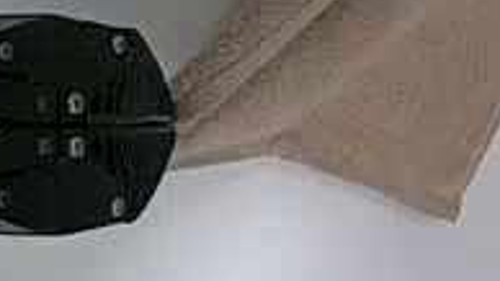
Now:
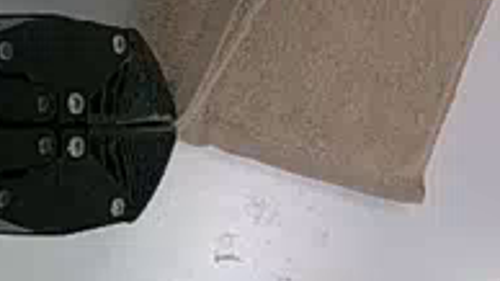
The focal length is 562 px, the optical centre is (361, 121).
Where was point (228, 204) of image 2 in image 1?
out of view
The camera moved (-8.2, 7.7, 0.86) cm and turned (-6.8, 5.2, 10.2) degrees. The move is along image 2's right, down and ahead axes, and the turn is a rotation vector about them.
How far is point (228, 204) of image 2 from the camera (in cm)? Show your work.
Same point in image 1: out of view, so can't triangulate
Depth by eye ≈ 30.9 cm
